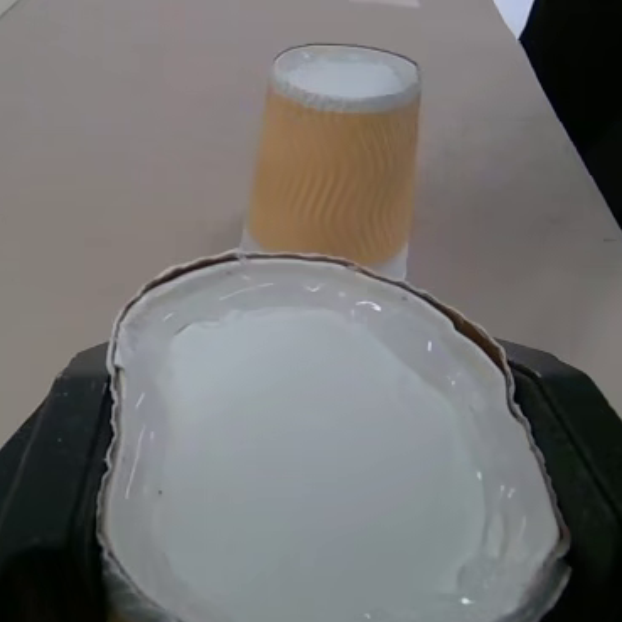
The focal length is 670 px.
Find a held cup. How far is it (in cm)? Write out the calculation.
Position in the image: (334, 159)
Endpoints: (258, 144), (413, 167)
Size in the image = √((413 − 258)² + (167 − 144)²) = 157 px
True size ≈ 5.1 cm
Depth = focal length × true size ÷ size in the image = 670 × 5.1 ÷ 157 = 21.8 cm
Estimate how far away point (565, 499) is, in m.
0.063
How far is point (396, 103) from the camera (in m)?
0.198
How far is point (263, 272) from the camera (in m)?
0.090
